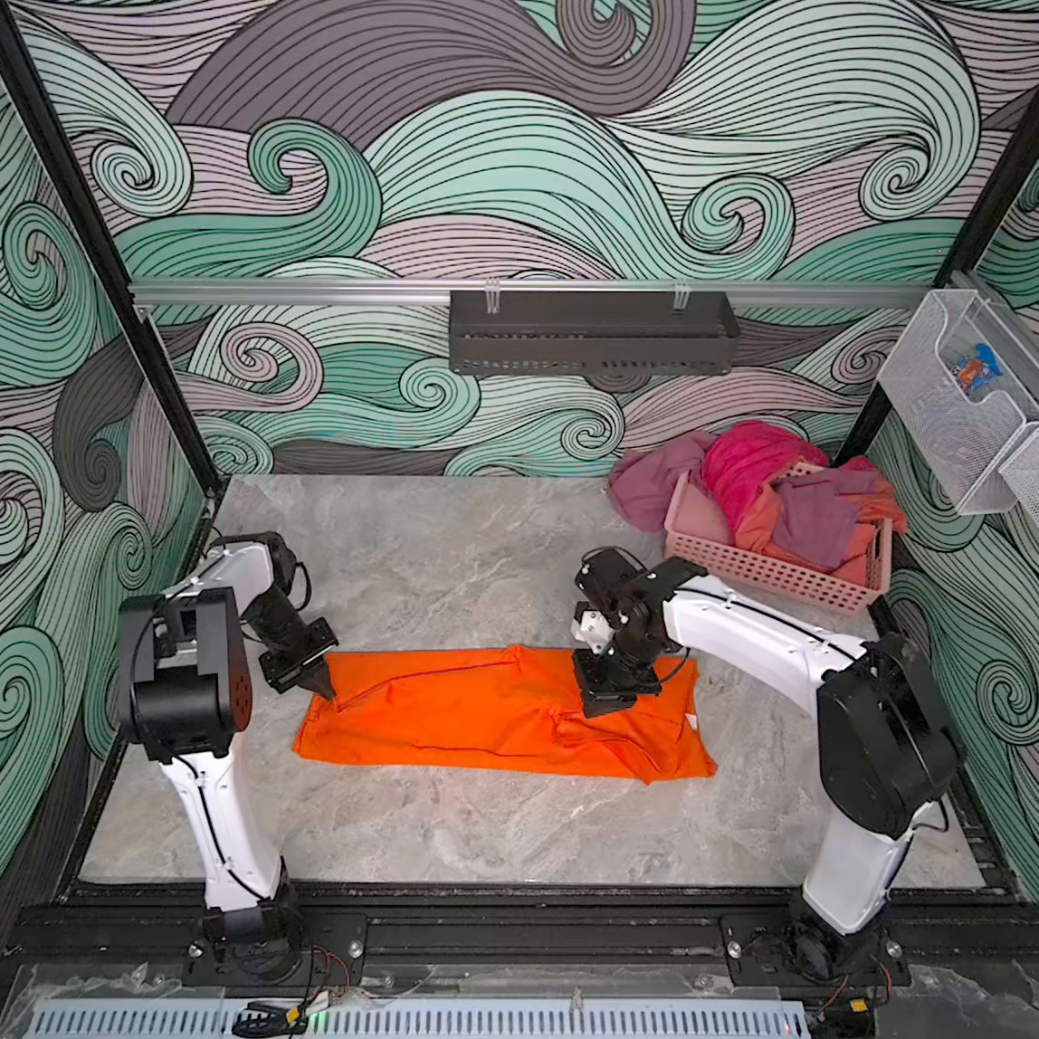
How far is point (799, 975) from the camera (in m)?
0.72
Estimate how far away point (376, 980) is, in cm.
73.8
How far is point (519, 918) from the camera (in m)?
0.79
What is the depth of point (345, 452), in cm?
122.8
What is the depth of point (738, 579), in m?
1.08
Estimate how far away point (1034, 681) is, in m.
0.83
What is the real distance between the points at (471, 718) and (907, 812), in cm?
55.8
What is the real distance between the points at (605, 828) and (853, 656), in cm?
45.6
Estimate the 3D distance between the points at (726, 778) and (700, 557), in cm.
35.0
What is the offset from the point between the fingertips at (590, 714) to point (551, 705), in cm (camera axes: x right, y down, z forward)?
-4.6, 0.3, 5.7
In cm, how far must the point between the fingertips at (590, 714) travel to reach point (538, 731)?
8.7
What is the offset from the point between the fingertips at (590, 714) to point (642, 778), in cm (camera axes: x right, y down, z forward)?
6.6, 8.1, -1.0
